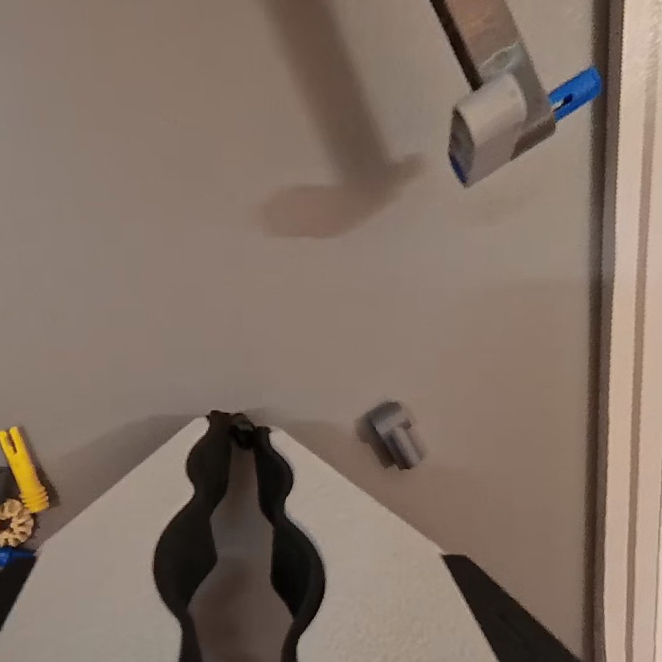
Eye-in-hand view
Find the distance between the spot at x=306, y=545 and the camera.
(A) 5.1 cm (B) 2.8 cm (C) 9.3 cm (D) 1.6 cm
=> C
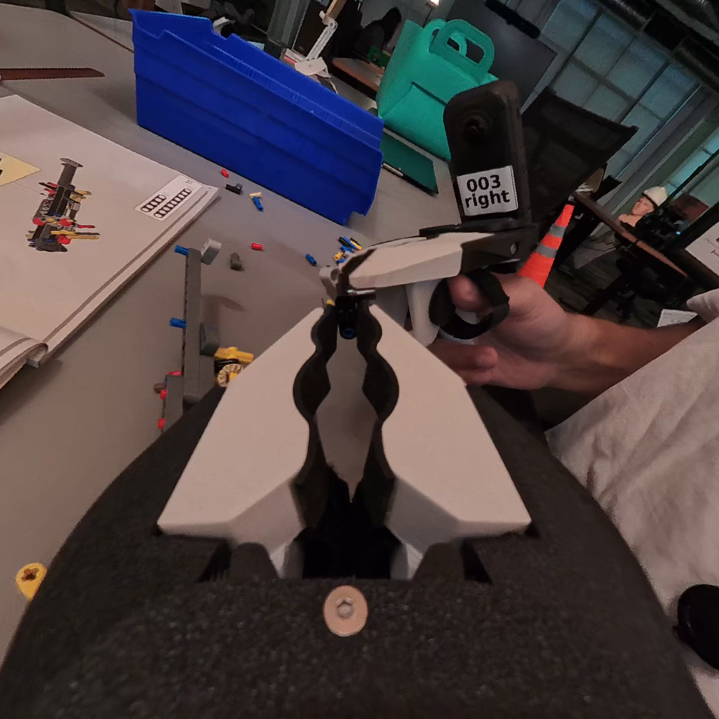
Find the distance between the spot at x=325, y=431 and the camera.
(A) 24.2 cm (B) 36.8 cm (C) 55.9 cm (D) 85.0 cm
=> A
